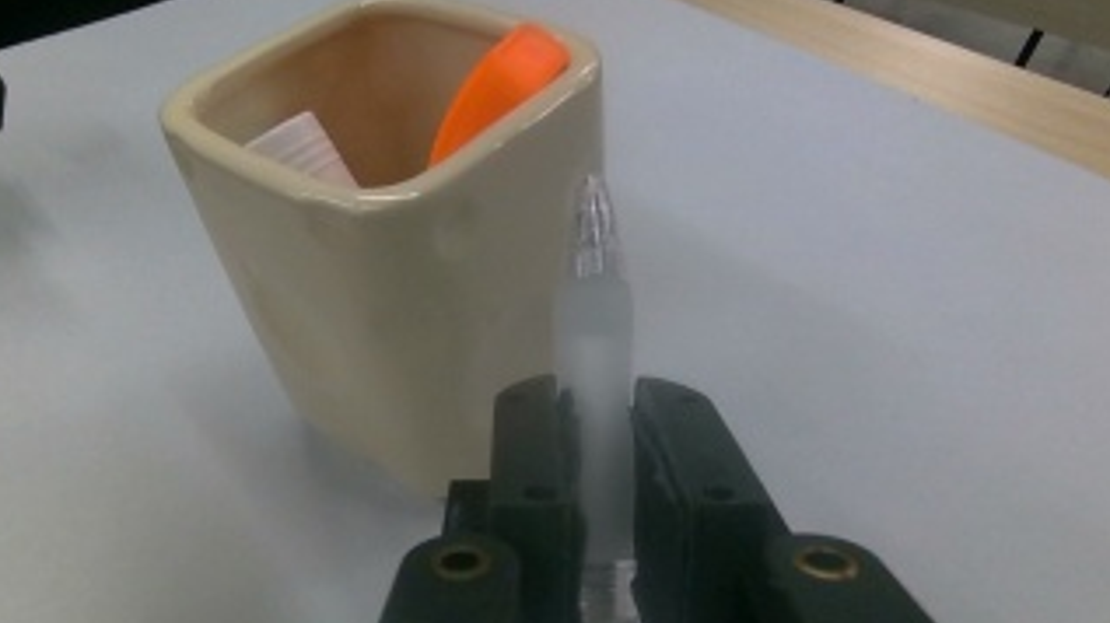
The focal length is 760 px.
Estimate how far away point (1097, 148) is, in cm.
35.1
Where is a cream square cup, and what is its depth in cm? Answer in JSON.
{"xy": [397, 271], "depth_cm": 15.0}
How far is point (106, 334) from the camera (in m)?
0.281
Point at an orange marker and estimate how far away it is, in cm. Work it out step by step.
Location: (526, 61)
Opposite edges: (431, 156), (552, 35)
Size in pixels = √((552 - 431)² + (156 - 35)²) = 171 px
True size ≈ 3.8 cm
Depth = focal length × true size / size in pixels = 760 × 3.8 / 171 = 16.9 cm
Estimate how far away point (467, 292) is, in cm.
16.1
